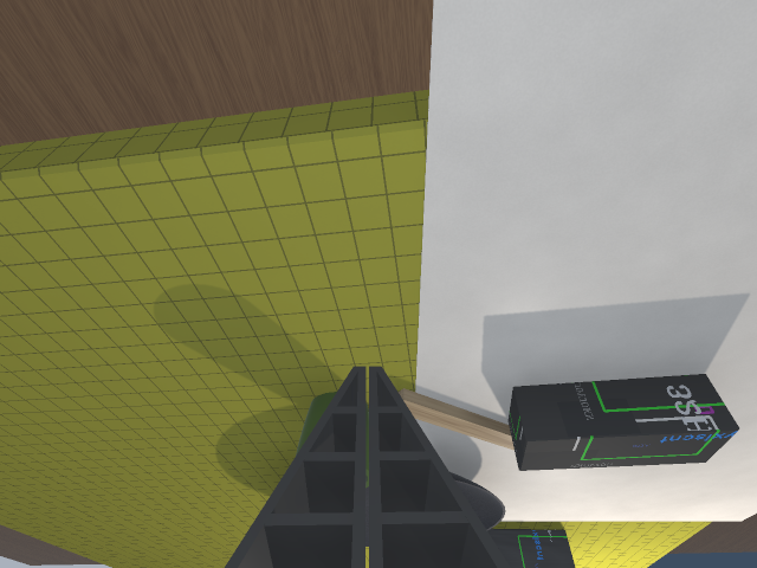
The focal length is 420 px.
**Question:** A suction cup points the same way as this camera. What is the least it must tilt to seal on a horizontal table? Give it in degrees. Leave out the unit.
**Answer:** 45

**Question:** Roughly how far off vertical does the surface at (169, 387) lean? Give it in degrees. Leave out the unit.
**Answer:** 90

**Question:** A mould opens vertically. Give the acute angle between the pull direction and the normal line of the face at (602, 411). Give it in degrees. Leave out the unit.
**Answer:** 90

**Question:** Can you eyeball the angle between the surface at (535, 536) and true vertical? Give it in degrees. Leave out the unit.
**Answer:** 1

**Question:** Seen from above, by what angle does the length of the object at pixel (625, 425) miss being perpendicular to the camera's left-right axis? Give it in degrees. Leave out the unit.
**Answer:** 81

